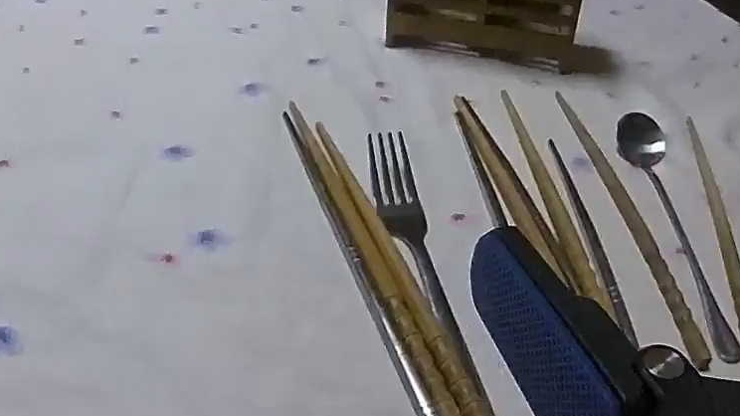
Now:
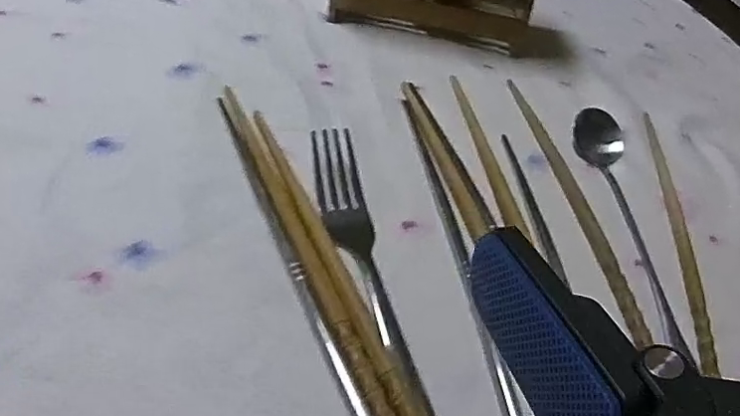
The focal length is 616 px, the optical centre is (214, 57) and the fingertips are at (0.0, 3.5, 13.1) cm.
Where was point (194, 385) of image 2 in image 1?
[255, 350]
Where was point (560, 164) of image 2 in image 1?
[604, 165]
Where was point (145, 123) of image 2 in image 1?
[215, 133]
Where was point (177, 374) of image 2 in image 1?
[239, 341]
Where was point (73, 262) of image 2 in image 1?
[147, 247]
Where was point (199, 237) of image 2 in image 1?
[263, 226]
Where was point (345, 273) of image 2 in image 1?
[398, 256]
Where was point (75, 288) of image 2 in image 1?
[148, 268]
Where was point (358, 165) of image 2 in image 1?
[412, 165]
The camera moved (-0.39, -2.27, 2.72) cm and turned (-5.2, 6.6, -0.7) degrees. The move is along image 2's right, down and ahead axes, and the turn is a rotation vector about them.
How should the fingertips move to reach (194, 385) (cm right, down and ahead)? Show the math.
In image 1: (255, 350)
Lens distortion: too large to triangulate
Depth ~ 18.2 cm
Right of the camera ~ -0.7 cm
Down from the camera ~ 10.8 cm
Offset = (right, down, depth) - fingertips = (-0.7, 10.8, 18.2) - (0.0, 3.5, 13.1) = (-0.7, 7.3, 5.1) cm
Is that point where the fingertips would close? no
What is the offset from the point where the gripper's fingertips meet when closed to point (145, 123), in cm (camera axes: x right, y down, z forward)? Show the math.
In image 1: (215, 133)
Lens distortion: small
With the camera's turn undone = (215, 133) rotated by (5.2, -6.6, 0.7) degrees = (143, 77)
Shift in y = 77 - 123 = -46 px
Pixels from centre = 77 - 57 = 20 px
Depth = (focal length * move down - pixels from centre * move ahead) / shift = (616 * (-2.27) - 20 * 2.72) / (-46) = (-1398.32 - 54.4) / (-46) = -1452.72 / (-46) = 31.6 cm
Right of the camera = (x - centre x) * depth / focal length = (145 - 214) * 31.6 / 616 = -3.5 cm
Down from the camera = (y - centre y) * depth / focal length = (123 - 57) * 31.6 / 616 = 3.4 cm
Offset = (right, down, depth) - fingertips = (-3.5, 3.4, 31.6) - (0.0, 3.5, 13.1) = (-3.5, -0.1, 18.5) cm
Is that point where the fingertips would close? no
